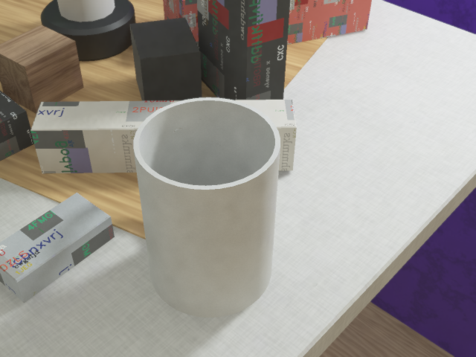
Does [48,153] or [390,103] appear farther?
[390,103]

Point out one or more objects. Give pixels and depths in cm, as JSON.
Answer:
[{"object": "mug", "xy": [210, 223], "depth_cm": 33.9}, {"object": "box", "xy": [52, 245], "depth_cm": 41.1}]

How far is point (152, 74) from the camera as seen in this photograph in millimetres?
524

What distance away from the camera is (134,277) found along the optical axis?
0.420 m

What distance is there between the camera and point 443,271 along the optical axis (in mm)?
1209

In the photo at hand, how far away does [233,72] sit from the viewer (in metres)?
0.524

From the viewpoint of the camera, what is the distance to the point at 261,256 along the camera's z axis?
0.381 meters

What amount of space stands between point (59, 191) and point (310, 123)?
0.727 feet

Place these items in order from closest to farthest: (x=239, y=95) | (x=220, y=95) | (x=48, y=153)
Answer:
1. (x=48, y=153)
2. (x=239, y=95)
3. (x=220, y=95)

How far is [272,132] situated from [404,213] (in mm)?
159

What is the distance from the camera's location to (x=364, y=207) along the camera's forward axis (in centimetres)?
47.3

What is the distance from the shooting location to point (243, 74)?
0.508 m

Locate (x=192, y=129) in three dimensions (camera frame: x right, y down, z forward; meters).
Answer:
(-0.029, -0.031, 0.394)

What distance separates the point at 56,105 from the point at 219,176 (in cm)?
15.5

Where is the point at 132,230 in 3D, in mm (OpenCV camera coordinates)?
(-76, 37, 450)

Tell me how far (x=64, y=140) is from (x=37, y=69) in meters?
0.097

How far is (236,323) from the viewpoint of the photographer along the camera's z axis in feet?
1.292

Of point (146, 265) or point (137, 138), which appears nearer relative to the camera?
point (137, 138)
